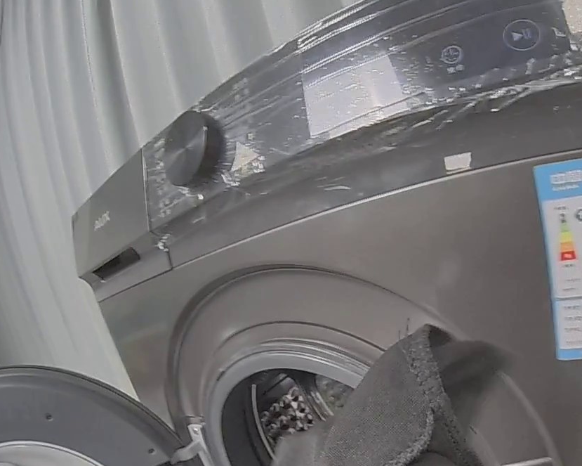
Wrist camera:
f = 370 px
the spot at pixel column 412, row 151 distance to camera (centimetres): 21
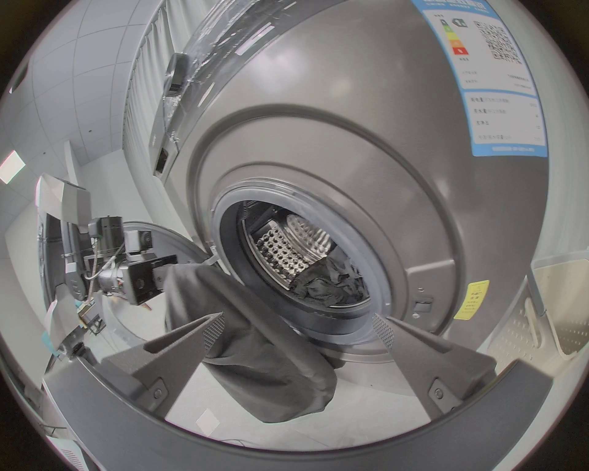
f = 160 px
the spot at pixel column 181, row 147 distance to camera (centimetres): 19
